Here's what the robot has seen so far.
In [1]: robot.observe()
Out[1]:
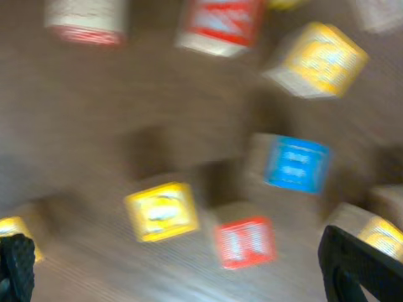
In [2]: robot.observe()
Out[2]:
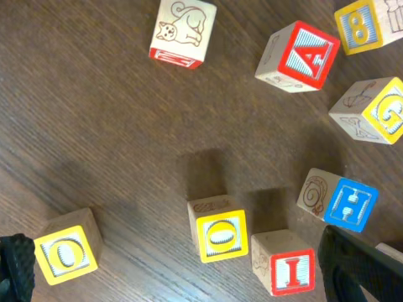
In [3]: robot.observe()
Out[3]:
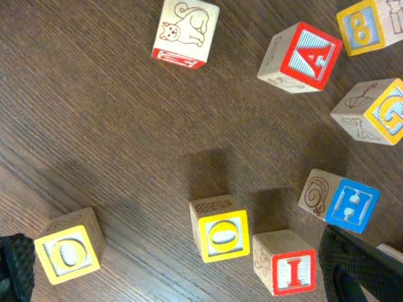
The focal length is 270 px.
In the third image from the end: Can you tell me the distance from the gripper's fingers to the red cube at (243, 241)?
3.7 in
